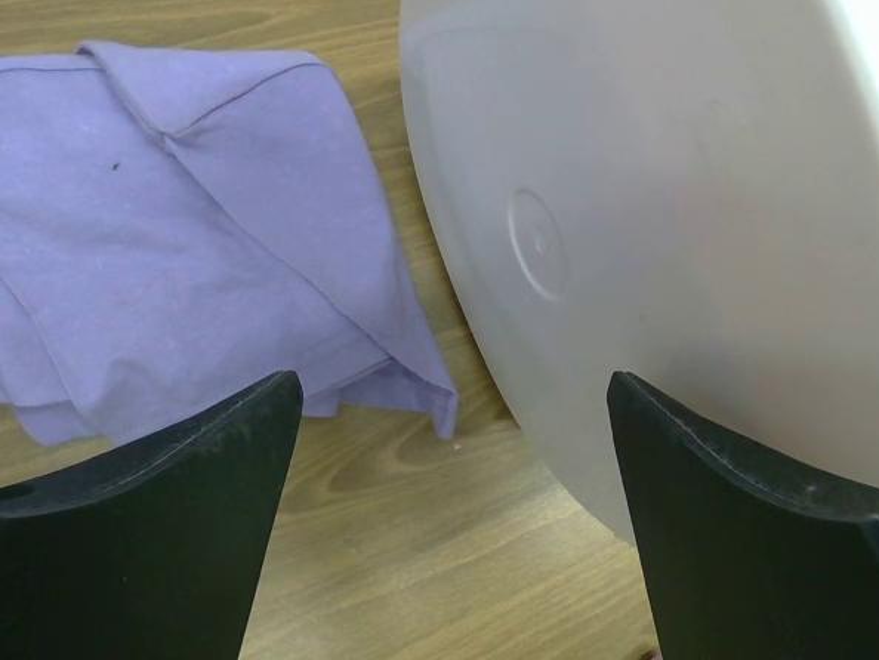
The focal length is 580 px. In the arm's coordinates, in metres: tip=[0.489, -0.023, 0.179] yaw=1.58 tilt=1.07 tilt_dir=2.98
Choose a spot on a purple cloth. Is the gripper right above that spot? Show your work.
Purple cloth: at (199, 238)
Where the gripper would land: (380, 398)
Error right in the picture ≈ -0.083 m
Error up in the picture ≈ 0.067 m
Picture right, in the arm's axes = (cos(yaw), sin(yaw)) = (cos(1.58), sin(1.58)) = (-0.009, 1.000)
Picture up, in the arm's axes = (-sin(yaw), cos(yaw)) = (-1.000, -0.009)
Move = error right × picture right + error up × picture up = -0.083 × (-0.009, 1.000) + 0.067 × (-1.000, -0.009) = (-0.066, -0.084) m
Goal = tip + move = (0.489, -0.023) + (-0.066, -0.084) = (0.423, -0.107) m
Length of the move = √((-0.066)² + (-0.084)²) = 0.107 m
Lined up (within 0.02 m)? 0.107 ≥ 0.02, so no
